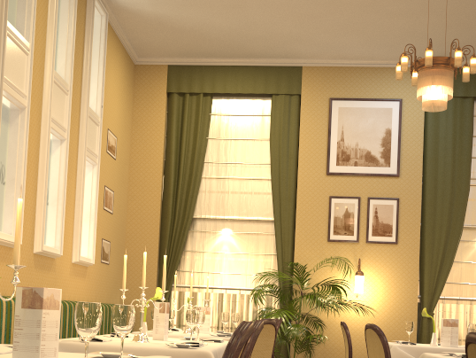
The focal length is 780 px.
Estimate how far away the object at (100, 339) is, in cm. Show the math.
Endpoints: (90, 339), (114, 339)
True size ≈ 15.3 cm
Size in the image = 114 - 90 = 24 px
Distance = focal length × true size / size in the image = 780 × 15.3 / 24 = 497.2 cm
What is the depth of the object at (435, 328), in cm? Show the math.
Endpoints: (425, 307), (436, 345)
True size ≈ 39.2 cm
Size in the image = √((436 - 425)² + (345 - 307)²) = 40 px
Distance = focal length × true size / size in the image = 780 × 39.2 / 40 = 764.4 cm
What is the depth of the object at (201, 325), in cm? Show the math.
Endpoints: (202, 306), (199, 341)
True size ≈ 24.7 cm
Size in the image = √((202 - 199)² + (341 - 306)²) = 35 px
Distance = focal length × true size / size in the image = 780 × 24.7 / 35 = 550.5 cm
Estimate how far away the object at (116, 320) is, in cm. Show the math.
Endpoints: (118, 304), (117, 336)
True size ≈ 23.5 cm
Size in the image = √((118 - 117)² + (336 - 304)²) = 32 px
Distance = focal length × true size / size in the image = 780 × 23.5 / 32 = 572.8 cm
